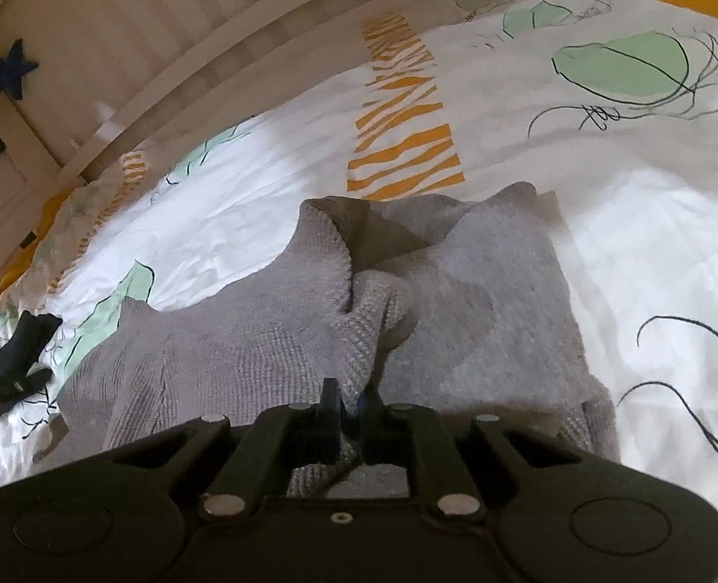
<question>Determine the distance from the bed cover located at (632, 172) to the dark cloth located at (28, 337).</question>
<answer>83.5 cm.</answer>
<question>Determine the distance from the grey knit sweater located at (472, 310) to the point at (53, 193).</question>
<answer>160.4 cm.</answer>
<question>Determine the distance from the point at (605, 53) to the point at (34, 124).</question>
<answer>172.9 cm.</answer>
